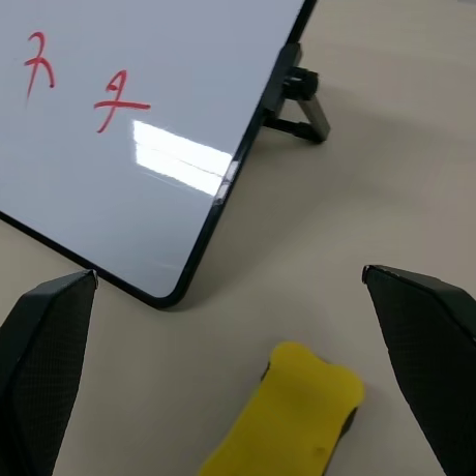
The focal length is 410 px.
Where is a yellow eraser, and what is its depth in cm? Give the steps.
Position in the image: (286, 428)
Opposite edges: (242, 411), (328, 464)
Size in the image = √((328 − 242)² + (464 − 411)²) = 101 px
Physical size ≈ 3.4 cm
Depth = focal length × physical size ÷ size in the image = 410 × 3.4 ÷ 101 = 13.8 cm
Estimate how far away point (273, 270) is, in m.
0.201
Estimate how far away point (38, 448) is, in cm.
6.8
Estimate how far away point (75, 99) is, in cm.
21.8
